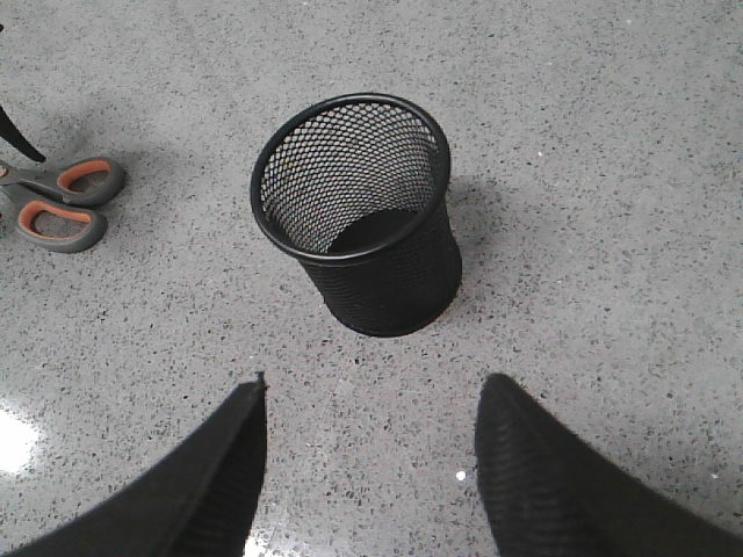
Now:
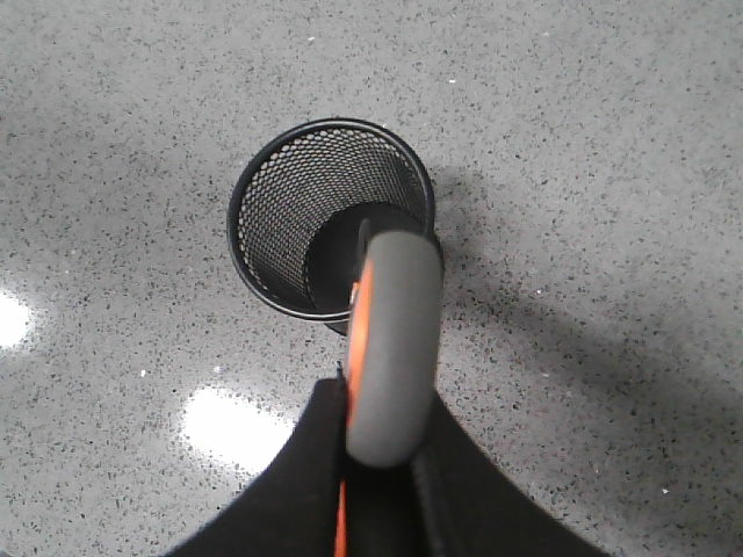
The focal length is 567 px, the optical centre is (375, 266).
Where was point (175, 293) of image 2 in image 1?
[193, 303]
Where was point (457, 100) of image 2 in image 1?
[469, 121]
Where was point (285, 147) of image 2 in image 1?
[307, 124]
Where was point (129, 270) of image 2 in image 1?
[149, 285]
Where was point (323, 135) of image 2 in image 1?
[343, 113]
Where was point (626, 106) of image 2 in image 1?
[629, 115]
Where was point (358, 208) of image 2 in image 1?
[375, 213]
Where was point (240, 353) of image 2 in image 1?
[255, 356]
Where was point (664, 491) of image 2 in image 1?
[714, 476]
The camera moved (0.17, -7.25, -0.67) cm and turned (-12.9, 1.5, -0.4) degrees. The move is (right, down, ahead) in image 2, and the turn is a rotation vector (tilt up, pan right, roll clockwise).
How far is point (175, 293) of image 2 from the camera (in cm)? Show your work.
Same point in image 1: (193, 303)
Lens distortion: small
Corrected for the turn = (193, 303) rotated by (12.9, -1.5, 0.4) degrees = (174, 173)
Disparity in y = 173 - 293 = -120 px
Pixels from centre = 173 - 266 = -93 px
Depth = (focal length * move down - pixels from centre * move ahead) / disparity = (567 * (-7.25) - (-93) * (-0.67)) / (-120) = (-4110.75 - 62.31) / (-120) = -4173.06 / (-120) = 34.8 cm
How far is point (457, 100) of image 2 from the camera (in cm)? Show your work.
Same point in image 1: (469, 121)
Lens distortion: small
Corrected for the turn = (469, 121) rotated by (12.9, -1.5, 0.4) degrees = (463, -24)
Disparity in y = -24 - 100 = -124 px
Pixels from centre = -24 - 266 = -290 px
Depth = (focal length * move down - pixels from centre * move ahead) / disparity = (567 * (-7.25) - (-290) * (-0.67)) / (-124) = (-4110.75 - 194.3) / (-124) = -4305.05 / (-124) = 34.7 cm
